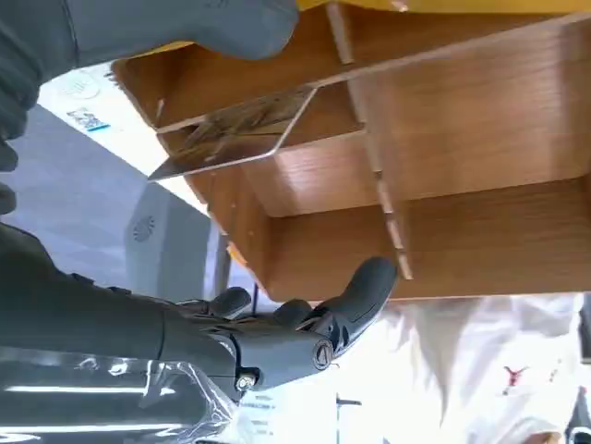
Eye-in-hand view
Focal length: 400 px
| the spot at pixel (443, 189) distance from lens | 23.9 centimeters |
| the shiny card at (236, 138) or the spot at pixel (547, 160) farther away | the spot at pixel (547, 160) |
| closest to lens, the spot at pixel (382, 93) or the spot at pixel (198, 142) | the spot at pixel (198, 142) |
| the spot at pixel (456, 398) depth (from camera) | 57.5 centimeters |
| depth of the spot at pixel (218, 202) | 23.1 centimeters |
